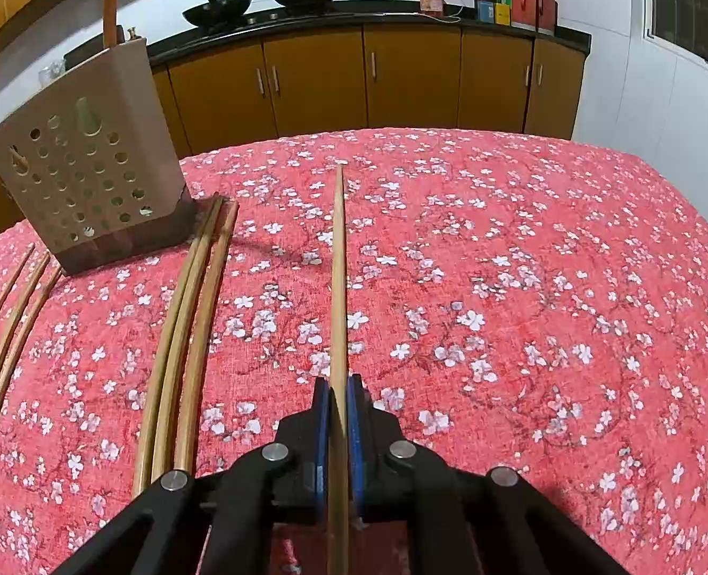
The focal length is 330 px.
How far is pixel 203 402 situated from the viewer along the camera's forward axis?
126mm

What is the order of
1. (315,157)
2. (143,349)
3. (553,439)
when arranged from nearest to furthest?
(553,439), (143,349), (315,157)

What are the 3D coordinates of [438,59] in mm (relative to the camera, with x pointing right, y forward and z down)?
(359, 1083, -943)

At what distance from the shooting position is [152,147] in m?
0.16

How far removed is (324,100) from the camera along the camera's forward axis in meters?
1.16

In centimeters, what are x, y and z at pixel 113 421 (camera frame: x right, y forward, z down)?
(-11.5, 11.6, 6.3)

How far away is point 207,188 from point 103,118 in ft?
0.42

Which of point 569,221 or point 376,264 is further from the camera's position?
point 569,221

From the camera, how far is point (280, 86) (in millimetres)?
1083

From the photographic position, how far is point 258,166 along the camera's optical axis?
0.902ft

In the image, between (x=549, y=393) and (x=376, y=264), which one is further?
(x=376, y=264)

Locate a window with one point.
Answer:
(700,18)

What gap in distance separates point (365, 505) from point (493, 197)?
23.0 cm

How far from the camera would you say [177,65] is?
90.3 cm

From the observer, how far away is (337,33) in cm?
96.5

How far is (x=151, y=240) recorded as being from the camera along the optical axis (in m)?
0.20

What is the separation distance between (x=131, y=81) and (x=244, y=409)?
19.0 centimetres

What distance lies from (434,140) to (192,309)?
277 millimetres
